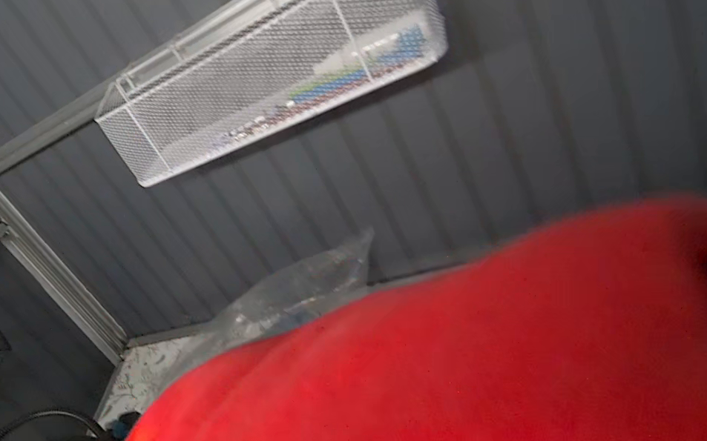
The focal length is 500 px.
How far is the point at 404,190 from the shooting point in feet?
2.44

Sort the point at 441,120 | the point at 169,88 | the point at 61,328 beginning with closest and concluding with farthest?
the point at 169,88
the point at 441,120
the point at 61,328

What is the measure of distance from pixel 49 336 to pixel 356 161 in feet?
2.24

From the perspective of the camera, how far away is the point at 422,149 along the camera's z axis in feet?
2.31

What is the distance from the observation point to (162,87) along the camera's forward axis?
0.56 meters

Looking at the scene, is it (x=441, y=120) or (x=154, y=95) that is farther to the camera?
(x=441, y=120)

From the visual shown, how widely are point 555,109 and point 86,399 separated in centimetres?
92.2

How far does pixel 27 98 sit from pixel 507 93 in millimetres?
692

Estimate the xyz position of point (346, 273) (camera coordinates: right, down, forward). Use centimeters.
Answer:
(-2.0, 7.7, 82.1)

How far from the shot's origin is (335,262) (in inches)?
32.60

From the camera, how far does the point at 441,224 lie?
0.77 metres

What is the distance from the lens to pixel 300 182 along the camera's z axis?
0.75 meters

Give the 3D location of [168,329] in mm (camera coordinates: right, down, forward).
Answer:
(-388, 216, 993)

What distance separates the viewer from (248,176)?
753 mm

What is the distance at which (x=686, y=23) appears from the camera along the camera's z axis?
0.60 m

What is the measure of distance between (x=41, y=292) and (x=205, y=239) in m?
0.38

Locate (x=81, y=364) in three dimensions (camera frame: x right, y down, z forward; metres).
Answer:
(-0.555, 0.283, 0.931)

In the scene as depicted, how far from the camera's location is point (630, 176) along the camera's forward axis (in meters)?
0.70

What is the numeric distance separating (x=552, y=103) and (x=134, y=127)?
49.0 centimetres

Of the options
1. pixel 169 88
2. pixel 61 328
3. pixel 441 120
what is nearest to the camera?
pixel 169 88

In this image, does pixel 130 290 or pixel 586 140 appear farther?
pixel 130 290

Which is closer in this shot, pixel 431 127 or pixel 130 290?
pixel 431 127

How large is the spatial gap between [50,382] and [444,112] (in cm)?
81.8
